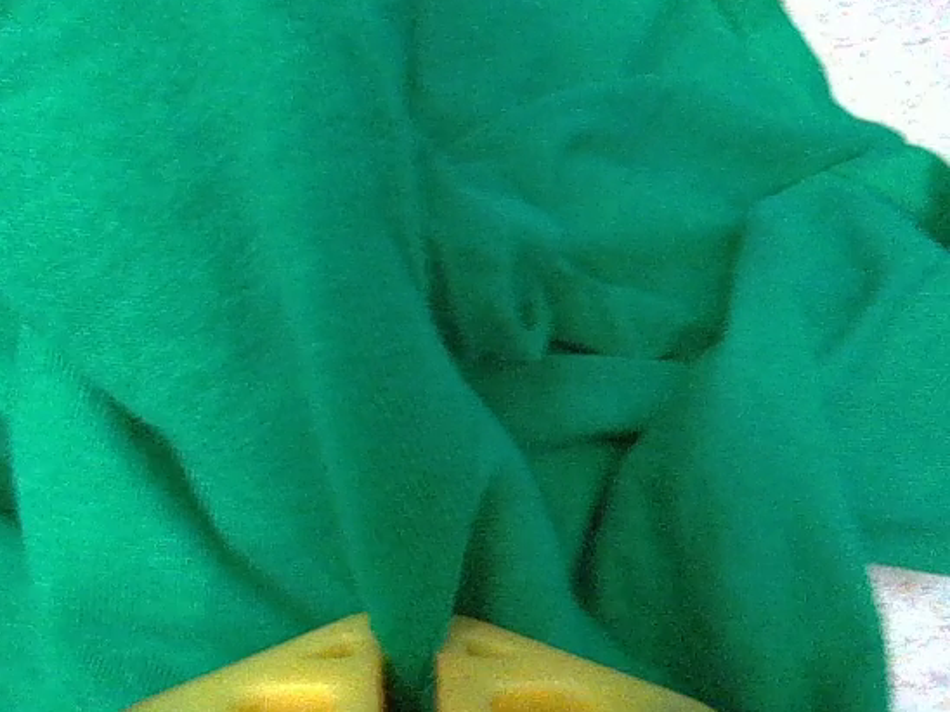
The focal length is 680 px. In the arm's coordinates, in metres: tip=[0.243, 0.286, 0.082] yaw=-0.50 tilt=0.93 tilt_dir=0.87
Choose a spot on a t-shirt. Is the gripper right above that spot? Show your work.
T-shirt: pixel (276, 234)
Going straight down, the gripper lands at: (352, 668)
Gap right in the image ≈ -0.023 m
Gap up in the image ≈ 0.055 m
Image right, in the arm's axes = (cos(yaw), sin(yaw)) = (cos(-0.50), sin(-0.50)) = (0.878, -0.479)
Image up, in the arm's axes = (-sin(yaw), cos(yaw)) = (0.479, 0.878)
Move = gap right × image right + gap up × image up = -0.023 × (0.878, -0.479) + 0.055 × (0.479, 0.878) = (0.006, 0.059) m
New position = tip + move = (0.243, 0.286) + (0.006, 0.059) = (0.249, 0.345) m
Distance to move = √(0.006² + 0.059²) = 0.059 m
Lined up (within 0.02 m)? 0.059 ≥ 0.02, so no
